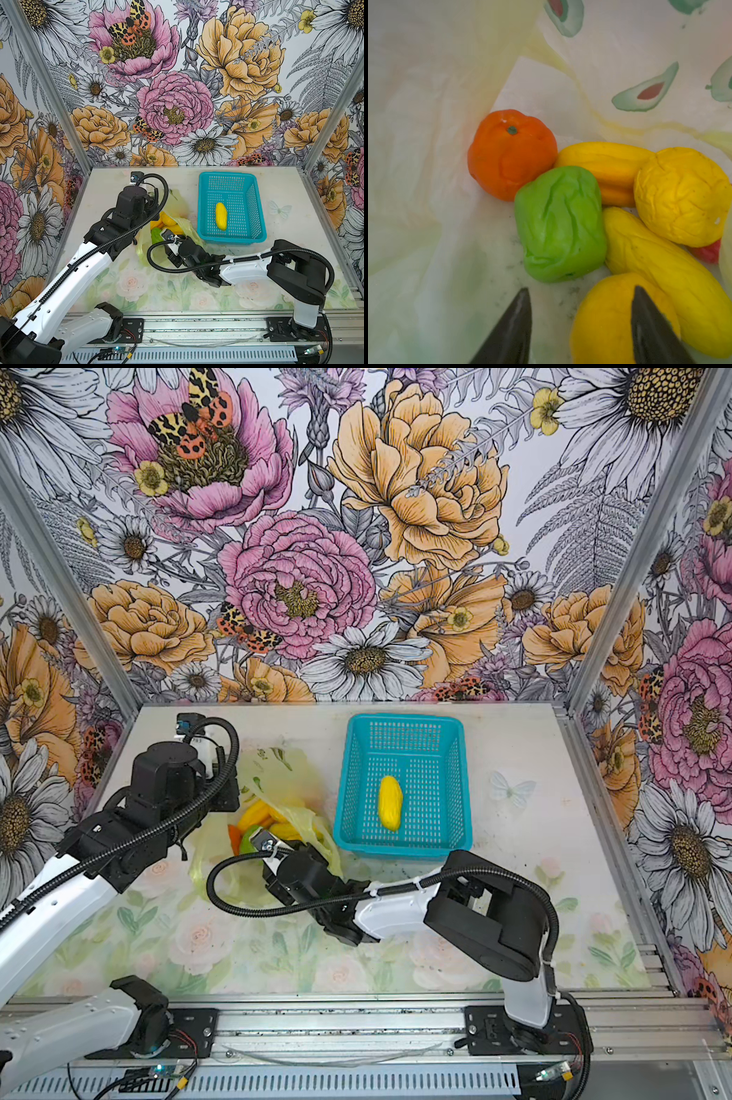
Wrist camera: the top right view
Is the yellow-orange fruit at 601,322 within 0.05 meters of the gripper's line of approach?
Yes
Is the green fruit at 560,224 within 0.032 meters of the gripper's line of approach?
Yes
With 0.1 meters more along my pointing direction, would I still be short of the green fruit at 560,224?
No
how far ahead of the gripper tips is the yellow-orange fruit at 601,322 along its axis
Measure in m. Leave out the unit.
0.013
